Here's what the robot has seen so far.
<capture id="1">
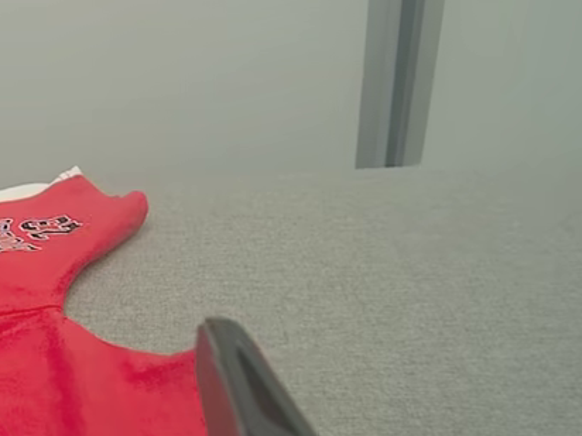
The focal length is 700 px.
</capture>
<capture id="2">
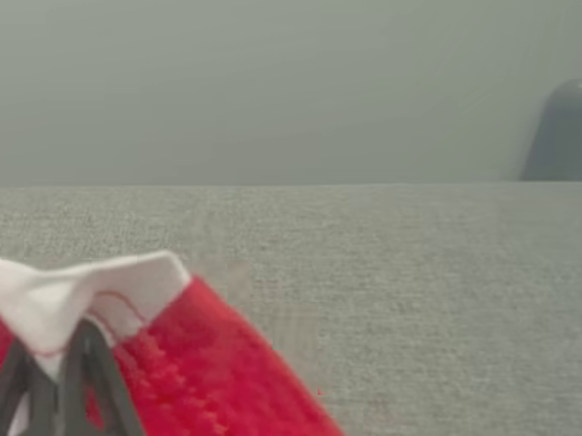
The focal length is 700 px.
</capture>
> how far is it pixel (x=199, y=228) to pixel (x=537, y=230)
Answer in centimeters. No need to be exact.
About 8 centimetres.
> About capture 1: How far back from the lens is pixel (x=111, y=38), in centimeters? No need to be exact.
About 71 centimetres.
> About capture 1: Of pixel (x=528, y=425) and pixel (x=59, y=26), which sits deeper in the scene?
Pixel (x=59, y=26).
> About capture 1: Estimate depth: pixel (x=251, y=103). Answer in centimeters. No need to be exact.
About 77 centimetres.
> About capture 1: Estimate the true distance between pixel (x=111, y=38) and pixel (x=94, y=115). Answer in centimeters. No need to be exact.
About 8 centimetres.
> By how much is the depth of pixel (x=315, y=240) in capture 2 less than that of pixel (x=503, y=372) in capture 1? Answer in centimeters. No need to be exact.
11 centimetres.
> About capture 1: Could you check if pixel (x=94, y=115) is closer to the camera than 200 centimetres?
Yep.
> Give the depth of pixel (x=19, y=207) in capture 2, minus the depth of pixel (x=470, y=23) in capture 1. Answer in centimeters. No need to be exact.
-57 centimetres.
